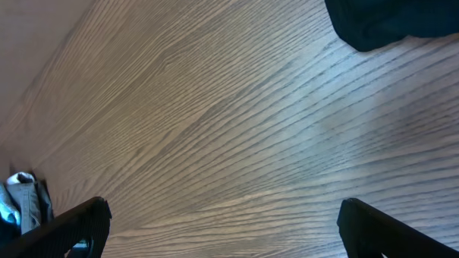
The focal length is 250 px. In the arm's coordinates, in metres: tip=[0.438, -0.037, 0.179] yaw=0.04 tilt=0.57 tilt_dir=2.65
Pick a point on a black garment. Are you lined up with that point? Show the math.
Black garment: at (381, 12)
Going straight down, the gripper lands at: (311, 130)
Offset right in the image ≈ 0.052 m
Offset up in the image ≈ 0.103 m
Image right, in the arm's axes = (cos(yaw), sin(yaw)) = (cos(0.04), sin(0.04)) = (0.999, 0.040)
Image up, in the arm's axes = (-sin(yaw), cos(yaw)) = (-0.040, 0.999)
Move = offset right · image right + offset up · image up = 0.052 · (0.999, 0.040) + 0.103 · (-0.040, 0.999) = (0.048, 0.105) m
New position = tip + move = (0.438, -0.037) + (0.048, 0.105) = (0.486, 0.068) m
Distance to move = √(0.048² + 0.105²) = 0.115 m
Lined up (within 0.02 m)? 0.115 ≥ 0.02, so no
